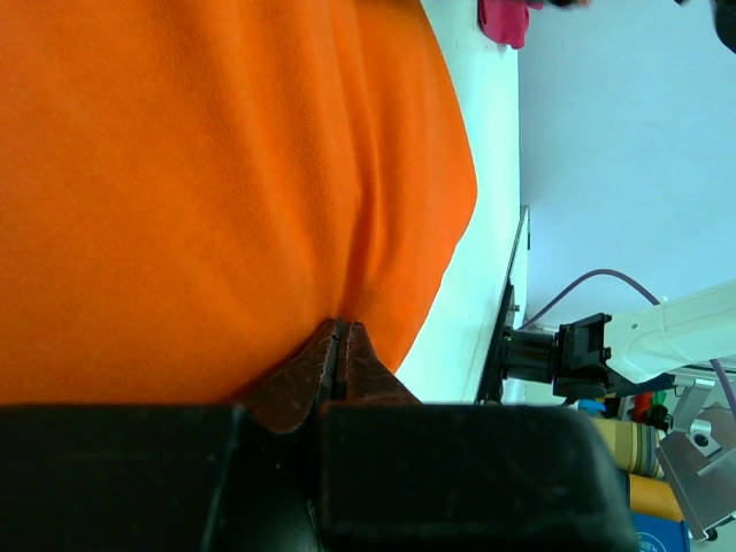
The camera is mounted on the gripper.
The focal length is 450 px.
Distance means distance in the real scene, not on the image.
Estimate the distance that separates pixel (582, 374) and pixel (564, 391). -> 3.3cm
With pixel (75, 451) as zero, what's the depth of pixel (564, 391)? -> 49.8cm
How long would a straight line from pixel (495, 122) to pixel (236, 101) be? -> 40.4cm
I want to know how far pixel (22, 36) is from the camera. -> 6.2cm
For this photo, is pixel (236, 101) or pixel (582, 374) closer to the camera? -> pixel (236, 101)
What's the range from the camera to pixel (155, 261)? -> 8.3cm
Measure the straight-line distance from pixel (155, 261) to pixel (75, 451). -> 5.6cm
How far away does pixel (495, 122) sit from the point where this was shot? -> 44.6cm
